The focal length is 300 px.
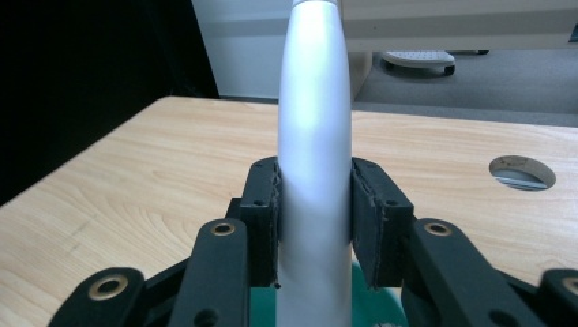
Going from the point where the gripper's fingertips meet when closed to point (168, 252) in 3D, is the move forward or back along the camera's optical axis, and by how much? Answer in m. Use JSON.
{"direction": "forward", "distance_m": 0.159}

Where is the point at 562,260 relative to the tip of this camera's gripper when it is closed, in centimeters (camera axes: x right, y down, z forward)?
(18.3, 6.2, 9.4)

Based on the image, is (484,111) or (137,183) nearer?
(137,183)

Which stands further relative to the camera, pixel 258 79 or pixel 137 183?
pixel 258 79

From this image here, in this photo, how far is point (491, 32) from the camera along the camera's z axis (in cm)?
99.6

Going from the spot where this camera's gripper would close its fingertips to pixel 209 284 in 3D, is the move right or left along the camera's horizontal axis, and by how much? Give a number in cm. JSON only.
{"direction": "left", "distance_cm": 2.3}

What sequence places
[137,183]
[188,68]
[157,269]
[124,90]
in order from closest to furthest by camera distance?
[157,269] → [137,183] → [124,90] → [188,68]

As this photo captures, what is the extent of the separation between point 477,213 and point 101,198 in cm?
39.6

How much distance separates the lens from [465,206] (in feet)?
0.835

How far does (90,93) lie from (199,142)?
32.83 inches

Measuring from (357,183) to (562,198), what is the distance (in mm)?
258

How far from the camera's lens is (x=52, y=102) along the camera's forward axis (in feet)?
2.974

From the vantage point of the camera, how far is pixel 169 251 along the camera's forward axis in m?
0.272

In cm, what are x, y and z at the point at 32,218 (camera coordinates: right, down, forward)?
(-30.2, 6.5, 34.6)

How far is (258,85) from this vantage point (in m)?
1.445

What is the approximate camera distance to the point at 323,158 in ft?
0.300

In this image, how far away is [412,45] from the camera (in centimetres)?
111.6

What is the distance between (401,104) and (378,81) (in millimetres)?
273

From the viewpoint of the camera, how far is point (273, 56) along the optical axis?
132.0 centimetres

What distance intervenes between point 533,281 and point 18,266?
441 mm

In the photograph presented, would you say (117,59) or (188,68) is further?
(188,68)

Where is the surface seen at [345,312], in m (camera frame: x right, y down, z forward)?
(0.018, 0.048, 0.095)

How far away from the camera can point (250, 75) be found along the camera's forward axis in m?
1.427

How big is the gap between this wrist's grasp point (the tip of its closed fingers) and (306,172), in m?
0.021

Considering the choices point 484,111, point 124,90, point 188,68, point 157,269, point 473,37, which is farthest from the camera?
point 188,68

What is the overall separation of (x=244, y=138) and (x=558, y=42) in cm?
113.2

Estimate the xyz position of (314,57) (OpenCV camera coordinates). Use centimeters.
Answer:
(0.8, -3.3, 9.4)
